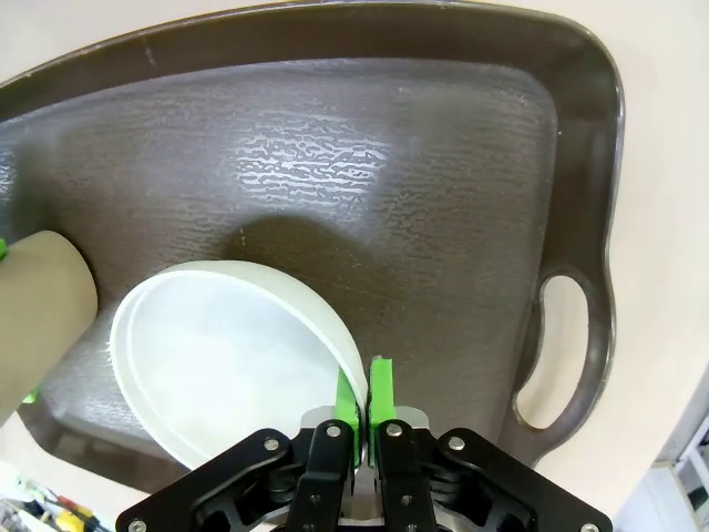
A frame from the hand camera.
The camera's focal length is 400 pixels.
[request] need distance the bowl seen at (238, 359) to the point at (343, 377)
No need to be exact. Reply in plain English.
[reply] The bowl seen at (238, 359) and the point at (343, 377) sit about 6 centimetres from each other.
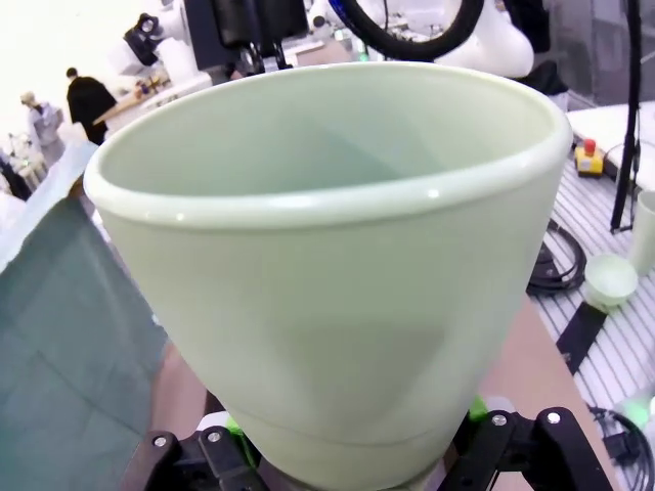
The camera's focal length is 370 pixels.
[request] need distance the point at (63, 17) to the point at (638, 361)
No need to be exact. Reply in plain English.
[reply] The point at (63, 17) and the point at (638, 361) sit about 541 centimetres from each other.
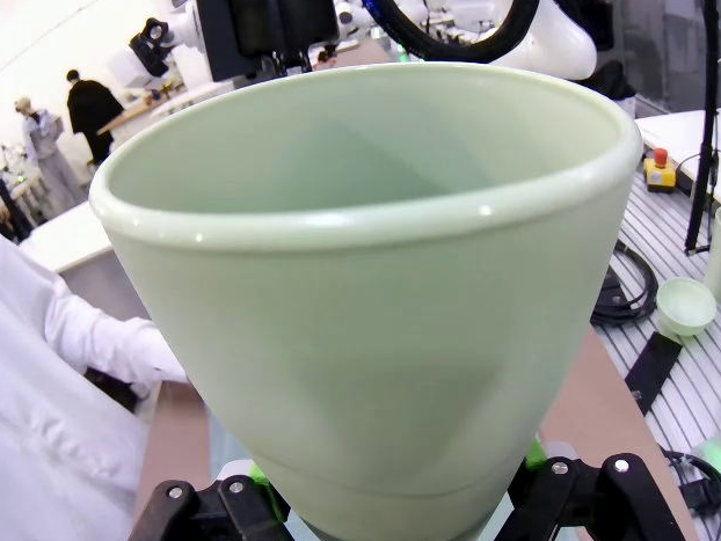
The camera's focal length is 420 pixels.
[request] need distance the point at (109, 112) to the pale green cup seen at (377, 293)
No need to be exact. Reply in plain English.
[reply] The point at (109, 112) and the pale green cup seen at (377, 293) sit about 480 centimetres from each other.
